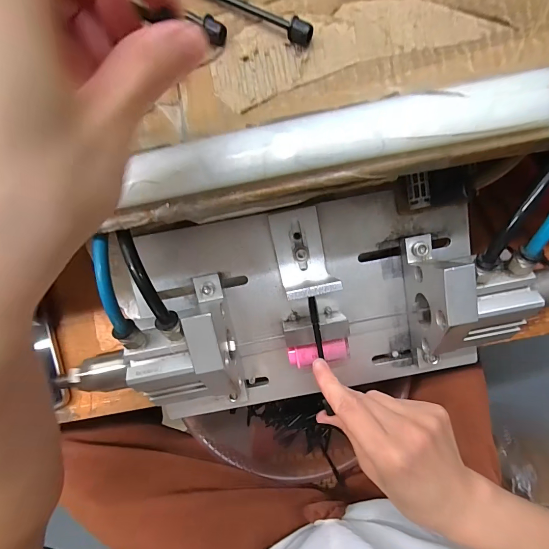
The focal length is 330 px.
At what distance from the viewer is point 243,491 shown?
1.304 feet

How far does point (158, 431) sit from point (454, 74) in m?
0.478

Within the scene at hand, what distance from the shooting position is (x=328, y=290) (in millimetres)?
209

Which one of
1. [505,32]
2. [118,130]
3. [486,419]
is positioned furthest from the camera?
[486,419]

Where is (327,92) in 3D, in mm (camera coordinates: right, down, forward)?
(30, -99, 192)

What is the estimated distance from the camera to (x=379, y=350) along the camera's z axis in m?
0.275

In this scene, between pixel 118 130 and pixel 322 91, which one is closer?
pixel 118 130

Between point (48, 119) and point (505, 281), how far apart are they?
24.6cm

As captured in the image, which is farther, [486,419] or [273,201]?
[486,419]

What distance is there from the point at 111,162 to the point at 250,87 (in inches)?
4.77

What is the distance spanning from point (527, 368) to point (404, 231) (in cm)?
124.3

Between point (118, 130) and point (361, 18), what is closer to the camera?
point (118, 130)

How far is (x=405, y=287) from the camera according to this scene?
269mm

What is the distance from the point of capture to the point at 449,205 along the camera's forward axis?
265 millimetres

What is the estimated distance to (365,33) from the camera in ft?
0.645

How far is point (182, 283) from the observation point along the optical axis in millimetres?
271

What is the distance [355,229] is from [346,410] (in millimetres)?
139

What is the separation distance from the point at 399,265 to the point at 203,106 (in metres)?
0.181

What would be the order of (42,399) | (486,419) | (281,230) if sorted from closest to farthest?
(42,399) < (281,230) < (486,419)

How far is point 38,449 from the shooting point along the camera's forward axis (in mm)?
164

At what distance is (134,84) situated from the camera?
0.376 ft

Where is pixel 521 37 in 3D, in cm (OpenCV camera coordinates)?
(13.3, -12.5, 18.6)

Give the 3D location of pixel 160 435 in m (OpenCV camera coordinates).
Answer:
(-0.154, 0.220, 0.425)
